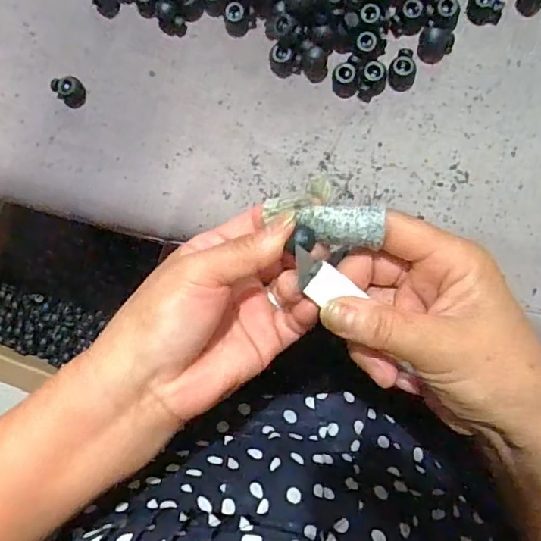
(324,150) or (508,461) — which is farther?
(324,150)

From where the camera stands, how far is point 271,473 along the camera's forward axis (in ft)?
0.934

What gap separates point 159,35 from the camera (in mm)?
331

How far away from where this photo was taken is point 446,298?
0.799 feet

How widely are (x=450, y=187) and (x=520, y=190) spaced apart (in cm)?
4.0

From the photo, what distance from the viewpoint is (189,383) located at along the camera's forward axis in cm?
24.2

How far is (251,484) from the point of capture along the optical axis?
281 millimetres

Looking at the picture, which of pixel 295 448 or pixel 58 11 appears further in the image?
pixel 58 11

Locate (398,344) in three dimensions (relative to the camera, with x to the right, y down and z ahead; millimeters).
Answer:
(57, 33, 232)

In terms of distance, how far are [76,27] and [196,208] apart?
146 mm

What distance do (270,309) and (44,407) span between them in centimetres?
12.1

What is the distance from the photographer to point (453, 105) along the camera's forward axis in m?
0.309

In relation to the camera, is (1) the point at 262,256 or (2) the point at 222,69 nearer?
(1) the point at 262,256

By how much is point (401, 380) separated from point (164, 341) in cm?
12.2

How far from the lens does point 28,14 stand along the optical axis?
1.132ft

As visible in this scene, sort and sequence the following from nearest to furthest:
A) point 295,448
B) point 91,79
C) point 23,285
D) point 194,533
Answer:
point 194,533 → point 295,448 → point 91,79 → point 23,285

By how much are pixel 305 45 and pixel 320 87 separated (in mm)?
26

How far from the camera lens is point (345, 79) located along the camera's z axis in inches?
12.01

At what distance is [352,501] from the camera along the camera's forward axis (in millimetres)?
278

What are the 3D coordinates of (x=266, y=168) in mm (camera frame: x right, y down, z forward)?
(-3, -63, 319)

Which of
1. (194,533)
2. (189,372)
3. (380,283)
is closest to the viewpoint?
(194,533)

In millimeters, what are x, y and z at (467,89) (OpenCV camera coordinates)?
(117, -108, 309)

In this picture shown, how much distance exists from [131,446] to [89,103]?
0.710 ft
